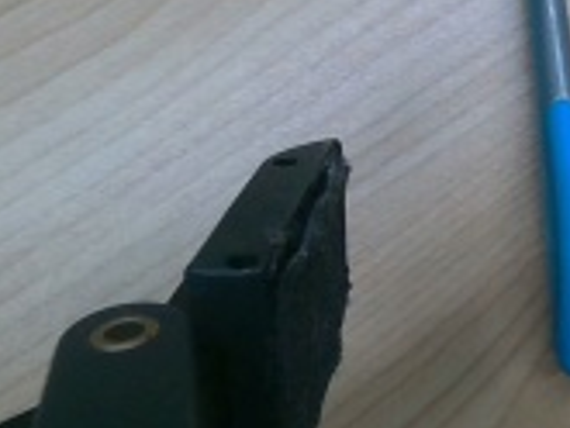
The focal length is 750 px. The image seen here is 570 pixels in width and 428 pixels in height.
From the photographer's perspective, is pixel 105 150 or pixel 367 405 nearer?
pixel 367 405

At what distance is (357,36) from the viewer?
0.15m

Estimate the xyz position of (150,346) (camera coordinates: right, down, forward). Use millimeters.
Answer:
(-11, 12, 71)

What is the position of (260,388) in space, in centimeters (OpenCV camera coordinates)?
(-0.2, 1.7, 7.6)

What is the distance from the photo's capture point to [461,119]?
143 mm

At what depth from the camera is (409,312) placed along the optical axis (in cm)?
13.8

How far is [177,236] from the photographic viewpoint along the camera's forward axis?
15.1 cm

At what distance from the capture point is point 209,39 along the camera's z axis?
0.518ft

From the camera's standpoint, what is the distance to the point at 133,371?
6.8 centimetres

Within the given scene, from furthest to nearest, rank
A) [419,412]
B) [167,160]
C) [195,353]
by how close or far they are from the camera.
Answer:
[167,160] > [419,412] > [195,353]

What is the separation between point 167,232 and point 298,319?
7.5 cm

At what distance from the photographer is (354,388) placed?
0.14 metres

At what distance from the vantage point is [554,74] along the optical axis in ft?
0.43

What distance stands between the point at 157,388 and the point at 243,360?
0.01 metres

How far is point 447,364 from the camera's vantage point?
135 mm

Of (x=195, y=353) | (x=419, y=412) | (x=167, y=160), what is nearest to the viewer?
(x=195, y=353)

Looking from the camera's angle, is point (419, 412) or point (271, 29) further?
point (271, 29)

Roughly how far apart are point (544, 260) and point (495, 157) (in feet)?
0.07

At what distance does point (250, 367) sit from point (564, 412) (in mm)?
78

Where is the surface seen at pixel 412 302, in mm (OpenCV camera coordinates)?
(24, 16, 138)

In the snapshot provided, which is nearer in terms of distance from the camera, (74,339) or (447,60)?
(74,339)

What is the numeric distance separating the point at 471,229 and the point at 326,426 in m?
0.04

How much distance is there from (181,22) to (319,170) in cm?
8.0
